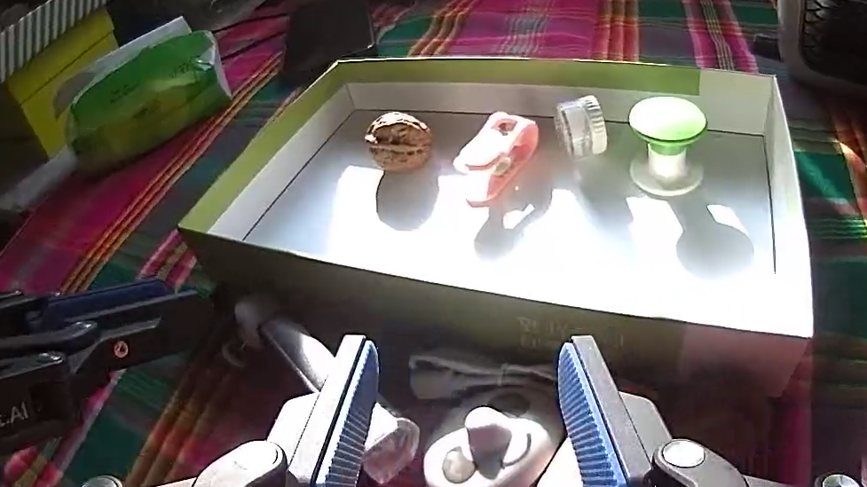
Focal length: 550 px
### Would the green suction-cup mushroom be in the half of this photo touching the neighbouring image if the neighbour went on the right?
yes

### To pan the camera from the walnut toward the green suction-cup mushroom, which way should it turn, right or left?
right

